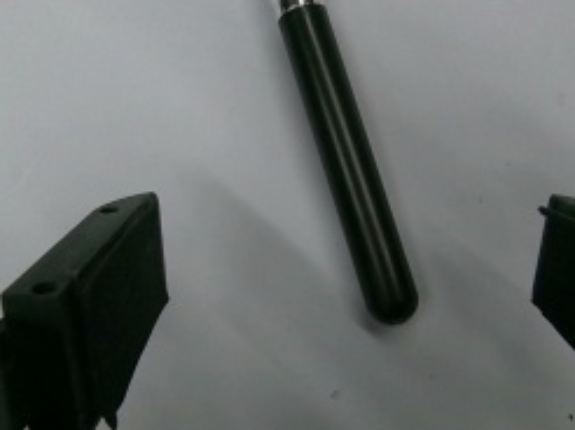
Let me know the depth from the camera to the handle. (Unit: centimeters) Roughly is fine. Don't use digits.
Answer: eleven centimetres
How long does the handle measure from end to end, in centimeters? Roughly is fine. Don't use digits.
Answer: seven centimetres
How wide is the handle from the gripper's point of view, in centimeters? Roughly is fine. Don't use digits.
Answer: one centimetre
